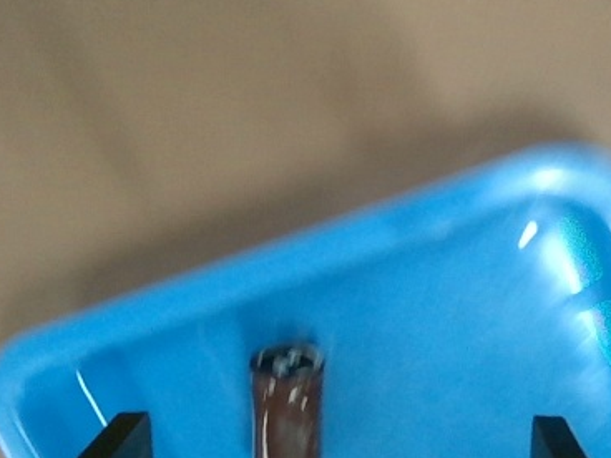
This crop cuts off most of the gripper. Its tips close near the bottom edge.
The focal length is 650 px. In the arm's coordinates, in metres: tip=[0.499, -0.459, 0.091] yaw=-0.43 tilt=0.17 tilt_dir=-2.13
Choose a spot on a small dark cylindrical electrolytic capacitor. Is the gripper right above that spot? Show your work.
Small dark cylindrical electrolytic capacitor: pixel (288, 428)
Spot straight below the gripper: (360, 308)
Gap right in the picture ≈ -0.026 m
Gap up in the picture ≈ -0.036 m
Picture right, in the arm's axes = (cos(yaw), sin(yaw)) = (cos(-0.43), sin(-0.43)) = (0.909, -0.417)
Picture up, in the arm's axes = (-sin(yaw), cos(yaw)) = (0.417, 0.909)
Move = gap right × picture right + gap up × picture up = -0.026 × (0.909, -0.417) + (-0.036) × (0.417, 0.909) = (-0.039, -0.022) m
Target = tip + move = (0.499, -0.459) + (-0.039, -0.022) = (0.460, -0.481) m
Length of the move = √((-0.039)² + (-0.022)²) = 0.045 m
Lined up (within 0.02 m)? 0.045 ≥ 0.02, so no
